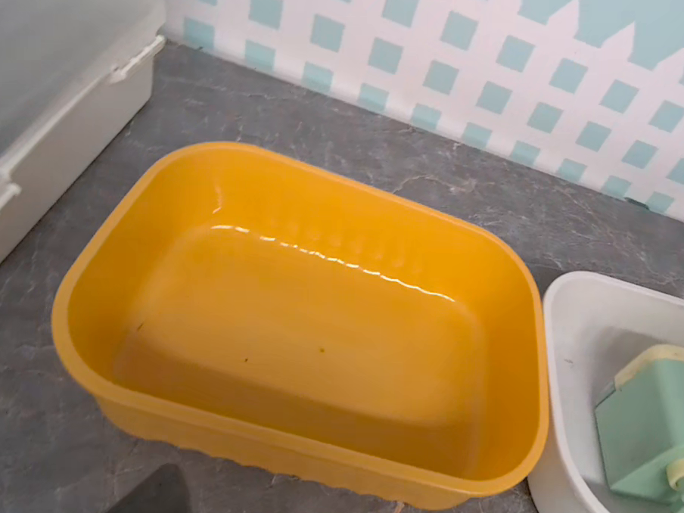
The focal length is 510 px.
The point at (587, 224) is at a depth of 48 cm.
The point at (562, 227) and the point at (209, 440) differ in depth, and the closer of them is the point at (209, 440).
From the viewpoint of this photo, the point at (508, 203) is 47 cm away.
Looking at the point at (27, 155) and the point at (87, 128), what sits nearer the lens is the point at (27, 155).
